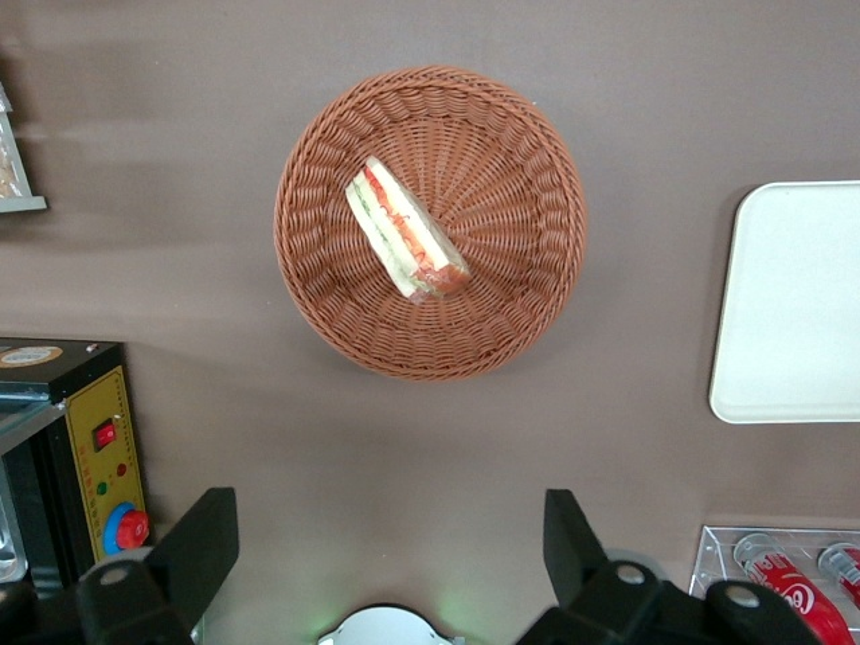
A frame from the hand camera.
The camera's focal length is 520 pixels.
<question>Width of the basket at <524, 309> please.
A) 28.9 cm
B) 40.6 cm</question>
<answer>A</answer>
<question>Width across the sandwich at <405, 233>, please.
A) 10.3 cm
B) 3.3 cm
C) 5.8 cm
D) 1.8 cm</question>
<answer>C</answer>
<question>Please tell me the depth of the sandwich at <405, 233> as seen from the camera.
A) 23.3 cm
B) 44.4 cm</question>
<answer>B</answer>
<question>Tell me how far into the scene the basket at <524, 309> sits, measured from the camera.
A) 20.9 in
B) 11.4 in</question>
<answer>A</answer>
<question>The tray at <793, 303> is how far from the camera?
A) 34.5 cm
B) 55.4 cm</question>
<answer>B</answer>
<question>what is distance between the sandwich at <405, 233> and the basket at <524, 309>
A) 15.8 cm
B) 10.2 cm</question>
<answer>A</answer>
